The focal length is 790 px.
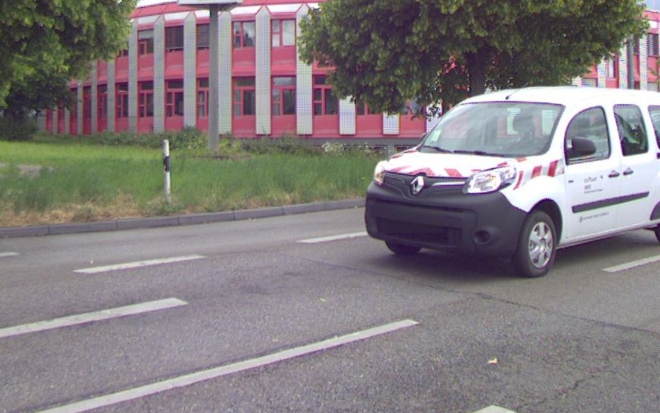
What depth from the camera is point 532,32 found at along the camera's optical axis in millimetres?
19085

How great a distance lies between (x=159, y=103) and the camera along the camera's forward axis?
139 ft

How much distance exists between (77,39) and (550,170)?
26.3ft

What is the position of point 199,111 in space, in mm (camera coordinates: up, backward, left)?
(4794, -41256, 6898)

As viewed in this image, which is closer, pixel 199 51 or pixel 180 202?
pixel 180 202

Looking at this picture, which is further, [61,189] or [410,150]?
[61,189]

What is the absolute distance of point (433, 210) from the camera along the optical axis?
7.77m

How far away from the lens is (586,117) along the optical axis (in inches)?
362

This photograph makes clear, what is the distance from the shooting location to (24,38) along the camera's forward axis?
12.4 meters

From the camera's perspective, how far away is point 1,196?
10.7m

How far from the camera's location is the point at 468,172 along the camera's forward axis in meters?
7.62

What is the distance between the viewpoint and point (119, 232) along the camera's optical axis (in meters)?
10.9

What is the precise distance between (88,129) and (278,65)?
48.2ft

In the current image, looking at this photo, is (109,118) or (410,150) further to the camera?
(109,118)

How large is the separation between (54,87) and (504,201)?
40059 mm

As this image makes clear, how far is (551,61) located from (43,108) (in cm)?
3254

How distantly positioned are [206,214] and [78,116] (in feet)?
128

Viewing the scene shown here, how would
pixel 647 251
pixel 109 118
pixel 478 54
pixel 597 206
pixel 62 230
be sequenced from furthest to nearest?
1. pixel 109 118
2. pixel 478 54
3. pixel 62 230
4. pixel 647 251
5. pixel 597 206

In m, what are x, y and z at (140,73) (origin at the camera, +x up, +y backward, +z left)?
(7.09, -43.00, 10.56)

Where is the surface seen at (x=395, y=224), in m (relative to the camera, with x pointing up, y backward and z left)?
(-0.16, -8.21, -0.65)

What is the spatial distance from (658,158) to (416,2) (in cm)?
1007

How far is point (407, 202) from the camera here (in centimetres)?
800

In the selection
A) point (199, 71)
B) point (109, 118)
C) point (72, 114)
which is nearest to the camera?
point (199, 71)
